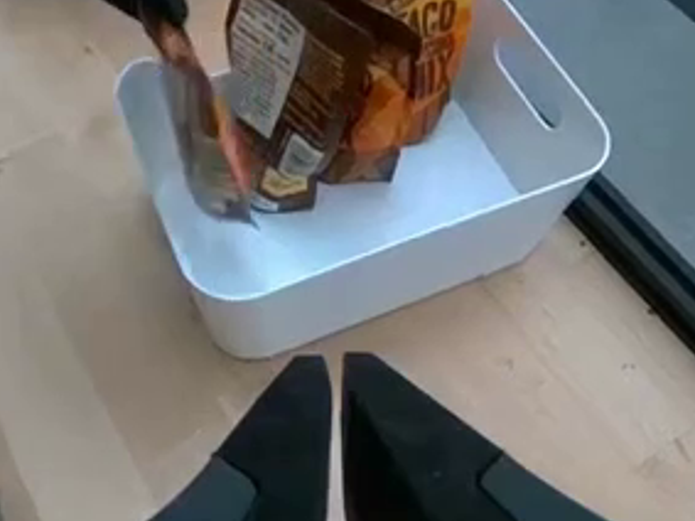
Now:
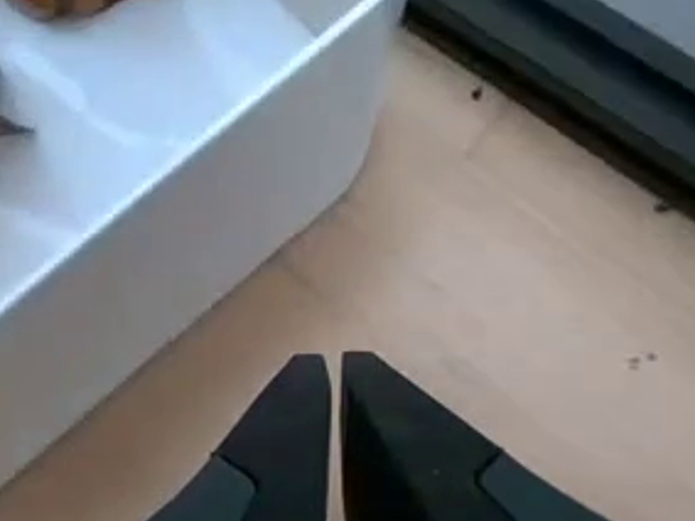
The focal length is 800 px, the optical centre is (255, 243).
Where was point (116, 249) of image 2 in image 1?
[464, 226]
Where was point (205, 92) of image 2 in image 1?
[461, 201]
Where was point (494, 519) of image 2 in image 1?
on the gripper
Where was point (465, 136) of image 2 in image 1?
[573, 258]
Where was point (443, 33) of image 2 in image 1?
[574, 213]
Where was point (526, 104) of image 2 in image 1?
[603, 253]
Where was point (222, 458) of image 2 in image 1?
on the gripper
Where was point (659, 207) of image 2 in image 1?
[649, 312]
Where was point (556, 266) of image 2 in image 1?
[599, 321]
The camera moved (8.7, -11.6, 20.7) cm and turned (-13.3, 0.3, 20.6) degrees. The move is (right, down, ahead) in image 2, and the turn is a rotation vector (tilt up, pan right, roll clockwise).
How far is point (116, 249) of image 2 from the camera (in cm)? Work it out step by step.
In image 1: (464, 226)
Lens distortion: small
Corrected for the turn = (464, 226) rotated by (13.3, -0.3, -20.6) degrees = (414, -36)
Shift in x = 414 - 116 = 298 px
Pixels from centre = 414 - 255 = 159 px
Depth = (focal length × move right - pixels from centre × move ahead) / shift = (800 × 8.7 - 159 × 20.7) / 298 = (6960 - 3291.3) / 298 = 3668.7 / 298 = 12.3 cm
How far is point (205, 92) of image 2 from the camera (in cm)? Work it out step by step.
In image 1: (461, 201)
Lens distortion: small
Corrected for the turn = (461, 201) rotated by (13.3, -0.3, -20.6) degrees = (403, -61)
Shift in x = 403 - 205 = 198 px
Pixels from centre = 403 - 255 = 148 px
Depth = (focal length × move right - pixels from centre × move ahead) / shift = (800 × 8.7 - 148 × 20.7) / 198 = (6960 - 3063.6) / 198 = 3896.4 / 198 = 19.7 cm
